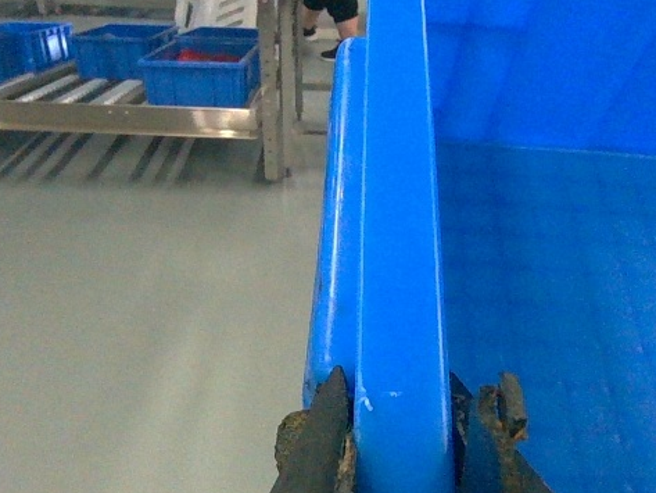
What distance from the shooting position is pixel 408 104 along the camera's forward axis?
122 mm

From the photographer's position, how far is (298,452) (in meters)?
0.076

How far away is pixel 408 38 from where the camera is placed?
137mm

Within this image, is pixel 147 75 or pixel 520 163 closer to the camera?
pixel 520 163

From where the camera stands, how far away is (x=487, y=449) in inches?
2.93

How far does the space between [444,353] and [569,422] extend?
0.184m

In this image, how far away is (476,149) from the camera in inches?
12.87

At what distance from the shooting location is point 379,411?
0.277 ft

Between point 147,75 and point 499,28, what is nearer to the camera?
point 499,28

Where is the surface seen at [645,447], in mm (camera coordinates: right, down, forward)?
(138, 87, 236)

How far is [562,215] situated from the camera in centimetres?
30.4

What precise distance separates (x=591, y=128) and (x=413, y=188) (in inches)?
10.06

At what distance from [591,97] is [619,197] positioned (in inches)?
2.30

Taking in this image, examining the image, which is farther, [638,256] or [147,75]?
[147,75]

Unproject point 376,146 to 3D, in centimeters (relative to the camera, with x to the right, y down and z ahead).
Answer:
(1.0, -2.0, 11.5)

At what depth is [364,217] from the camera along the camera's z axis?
0.105 m

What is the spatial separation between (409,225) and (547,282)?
20.5 cm

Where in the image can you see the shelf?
(82, 117)
